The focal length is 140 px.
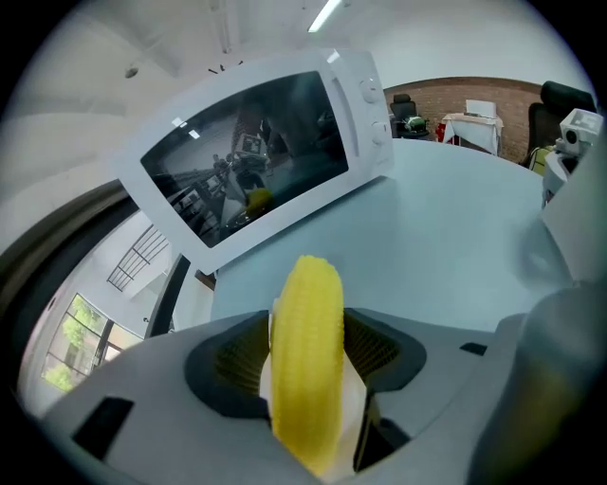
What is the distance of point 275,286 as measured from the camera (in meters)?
0.18

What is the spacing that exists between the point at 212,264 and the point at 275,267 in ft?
0.40

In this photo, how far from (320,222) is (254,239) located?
0.377 ft

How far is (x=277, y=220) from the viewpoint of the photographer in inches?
9.22

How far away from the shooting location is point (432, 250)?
128 millimetres

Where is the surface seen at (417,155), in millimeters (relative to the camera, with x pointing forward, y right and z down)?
(315, 326, -252)

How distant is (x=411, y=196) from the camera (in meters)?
0.20

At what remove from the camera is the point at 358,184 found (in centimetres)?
25.0

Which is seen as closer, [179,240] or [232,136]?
[232,136]

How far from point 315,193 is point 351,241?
104mm

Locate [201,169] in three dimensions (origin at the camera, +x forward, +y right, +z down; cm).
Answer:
(15.4, -13.8, -9.8)

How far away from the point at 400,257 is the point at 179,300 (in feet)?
7.59

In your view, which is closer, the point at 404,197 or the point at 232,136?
the point at 232,136

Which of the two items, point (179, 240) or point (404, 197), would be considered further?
point (404, 197)

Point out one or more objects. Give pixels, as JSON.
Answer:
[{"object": "yellow corn cob", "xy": [306, 350]}]

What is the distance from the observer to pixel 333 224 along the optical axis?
0.23 meters

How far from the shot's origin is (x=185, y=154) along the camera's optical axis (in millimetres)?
136

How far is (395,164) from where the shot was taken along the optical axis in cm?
31.1
